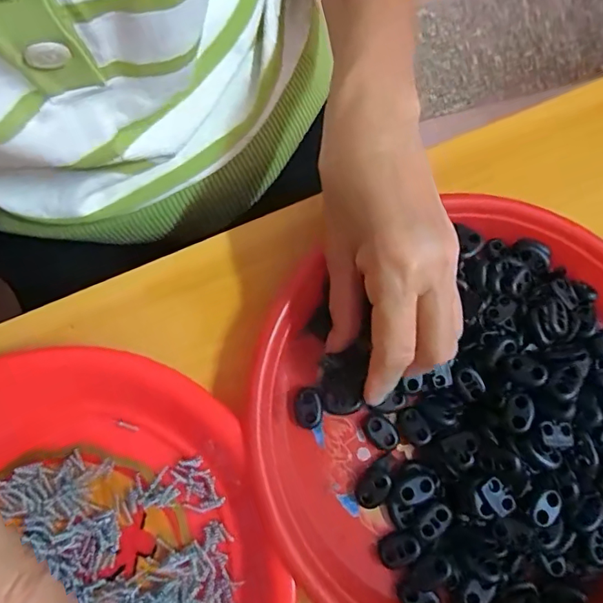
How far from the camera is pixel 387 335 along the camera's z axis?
0.215 metres

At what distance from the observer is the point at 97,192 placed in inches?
12.26

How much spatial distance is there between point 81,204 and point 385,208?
206mm

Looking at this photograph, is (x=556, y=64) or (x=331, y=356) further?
(x=556, y=64)

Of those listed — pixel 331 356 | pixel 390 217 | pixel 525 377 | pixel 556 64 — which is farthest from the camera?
pixel 556 64

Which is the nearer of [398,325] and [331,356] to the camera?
[398,325]

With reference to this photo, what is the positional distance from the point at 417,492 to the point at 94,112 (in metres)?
0.258

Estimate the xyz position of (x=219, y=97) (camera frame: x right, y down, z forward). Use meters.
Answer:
(-0.050, -0.127, 0.300)

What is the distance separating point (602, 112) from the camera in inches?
14.12

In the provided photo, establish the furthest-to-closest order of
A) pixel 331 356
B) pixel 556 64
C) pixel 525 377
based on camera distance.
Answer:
1. pixel 556 64
2. pixel 331 356
3. pixel 525 377

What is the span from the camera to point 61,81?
0.764 ft

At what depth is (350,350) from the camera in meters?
0.279

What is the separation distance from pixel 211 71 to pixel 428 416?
23.6 centimetres

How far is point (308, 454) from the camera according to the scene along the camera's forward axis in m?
0.272

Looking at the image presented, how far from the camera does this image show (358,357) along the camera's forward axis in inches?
10.95

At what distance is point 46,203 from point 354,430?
0.774 feet

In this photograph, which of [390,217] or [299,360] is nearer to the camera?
[390,217]

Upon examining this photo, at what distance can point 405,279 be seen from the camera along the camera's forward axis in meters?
0.205

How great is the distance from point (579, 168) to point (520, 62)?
666mm

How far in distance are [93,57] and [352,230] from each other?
5.64 inches

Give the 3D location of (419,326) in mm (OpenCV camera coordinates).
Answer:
(54, 11, 218)

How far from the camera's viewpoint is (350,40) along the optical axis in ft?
0.790

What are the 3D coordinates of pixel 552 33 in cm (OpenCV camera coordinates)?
(50.2, -53.5, 92.2)
